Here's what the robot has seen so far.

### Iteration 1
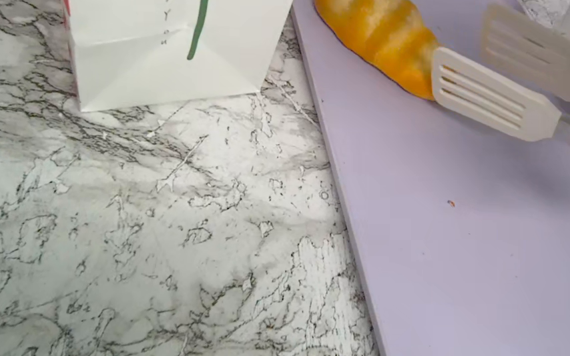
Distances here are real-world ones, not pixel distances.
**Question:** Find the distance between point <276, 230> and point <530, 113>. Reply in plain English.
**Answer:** The distance is about 17.4 cm.

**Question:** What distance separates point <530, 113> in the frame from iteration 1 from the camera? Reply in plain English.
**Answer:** 27.2 cm.


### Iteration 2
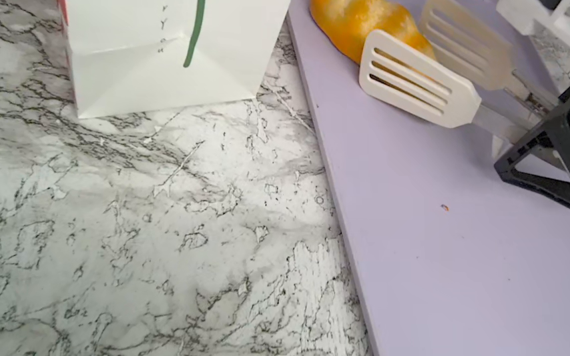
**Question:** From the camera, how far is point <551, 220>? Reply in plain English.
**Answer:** Point <551, 220> sits about 34.7 cm away.


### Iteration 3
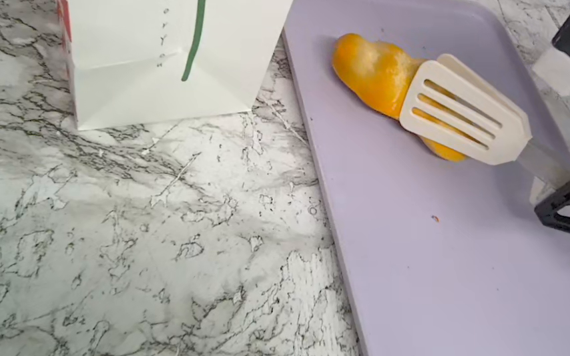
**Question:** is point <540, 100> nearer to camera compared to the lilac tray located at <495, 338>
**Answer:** No

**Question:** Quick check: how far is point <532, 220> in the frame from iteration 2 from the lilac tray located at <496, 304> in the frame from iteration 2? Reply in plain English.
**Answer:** My estimate is 8.2 cm.


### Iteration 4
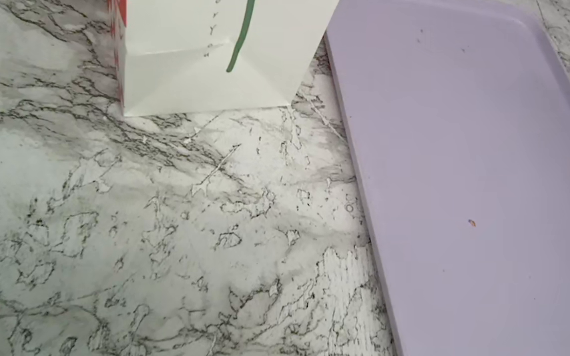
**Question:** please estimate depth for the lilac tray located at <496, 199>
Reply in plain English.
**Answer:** The camera is 33.7 cm from the lilac tray located at <496, 199>.

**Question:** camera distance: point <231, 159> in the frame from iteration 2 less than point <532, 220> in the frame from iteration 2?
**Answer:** Yes

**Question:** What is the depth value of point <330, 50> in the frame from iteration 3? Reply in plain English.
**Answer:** Roughly 36.9 cm.

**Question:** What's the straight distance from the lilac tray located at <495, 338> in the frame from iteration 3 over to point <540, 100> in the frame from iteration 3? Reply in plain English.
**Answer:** approx 24.1 cm

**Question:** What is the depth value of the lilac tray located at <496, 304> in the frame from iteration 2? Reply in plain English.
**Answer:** Looks like 29.8 cm.

